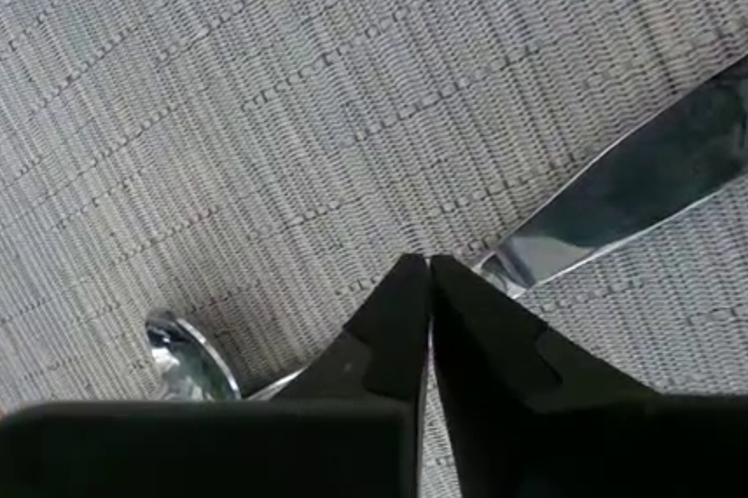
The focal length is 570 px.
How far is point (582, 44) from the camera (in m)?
0.112
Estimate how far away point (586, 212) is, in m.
0.120
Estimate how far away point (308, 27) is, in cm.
13.5
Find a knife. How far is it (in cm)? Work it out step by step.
Position in the image: (696, 158)
Opposite edges: (697, 88), (743, 170)
Apparent size = √((743 - 697)² + (170 - 88)²) = 94 px
Real size ≈ 1.8 cm
Distance from the camera = focal length · real size / apparent size = 570 · 1.8 / 94 = 10.9 cm
